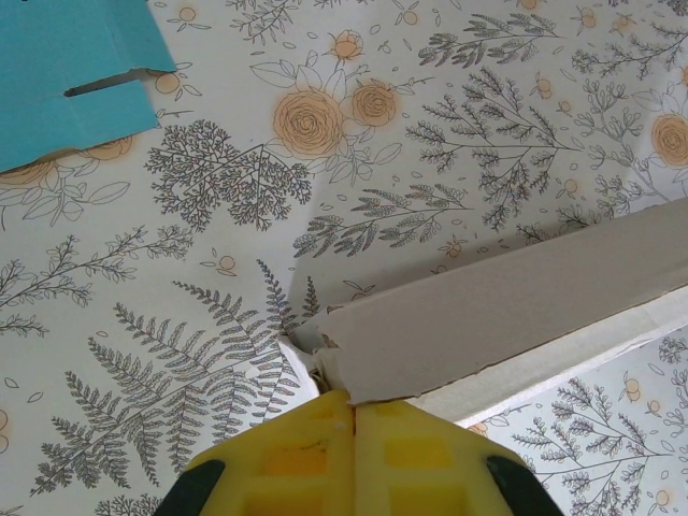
Q: Tell me the distance between the camera and point x=69, y=432.
a) 9.6 cm b) 19.4 cm c) 39.3 cm
A: b
Q: What is the distance between the camera and point x=153, y=356?
a) 61.2 cm b) 20.5 cm c) 11.9 cm d) 35.5 cm
A: b
Q: Estimate the distance from the camera to point x=151, y=473.
a) 5.5 cm b) 19.9 cm c) 2.9 cm d) 10.4 cm
A: b
Q: i need the depth for point x=122, y=239
a) 20.9 cm b) 9.6 cm
A: a
Q: Point x=90, y=284 vs point x=341, y=180: is the first one nearer the camera?
a) Yes b) No
A: a
Q: 30 cm: is point x=307, y=203 farther than that from the camera?
a) Yes b) No
A: b
Q: What is the Euclidean distance between point x=307, y=203 and point x=341, y=180? Give it in centimeters.
A: 2.4 cm
